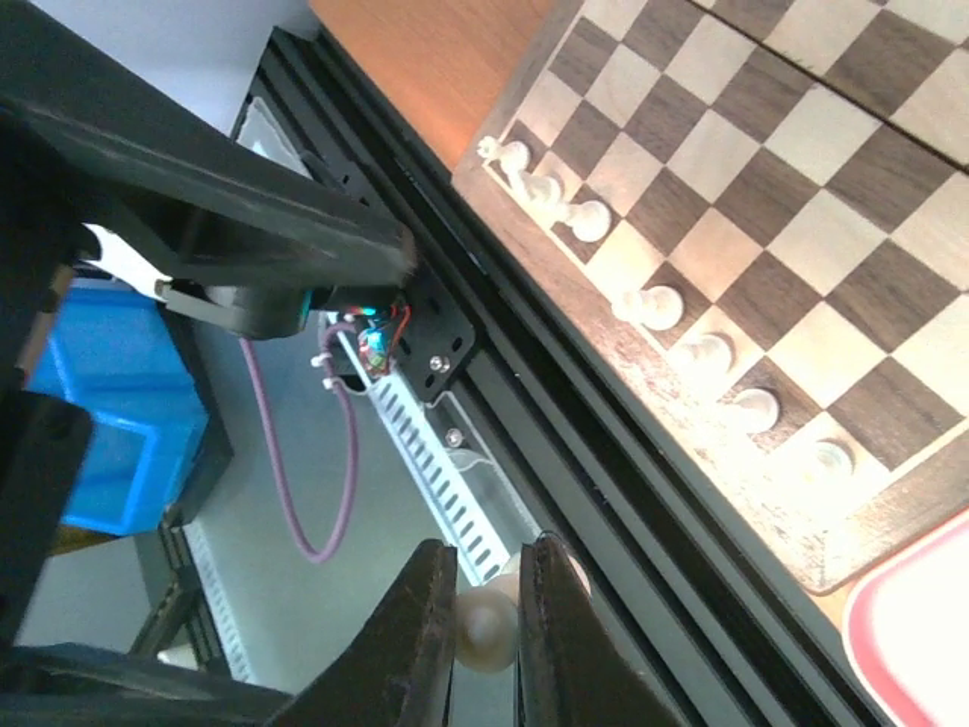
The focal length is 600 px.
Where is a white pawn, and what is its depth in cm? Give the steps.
Position in the image: (754, 408)
Opposite edges: (738, 394), (771, 427)
Apparent size = √((771 − 738)² + (427 − 394)²) = 47 px
Actual size ≈ 1.8 cm
Depth = focal length × actual size ÷ apparent size = 600 × 1.8 ÷ 47 = 23.0 cm
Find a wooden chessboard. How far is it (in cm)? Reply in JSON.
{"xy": [772, 147], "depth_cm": 23.9}
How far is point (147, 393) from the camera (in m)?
0.60
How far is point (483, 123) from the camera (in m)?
0.34
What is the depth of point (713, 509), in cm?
28.5
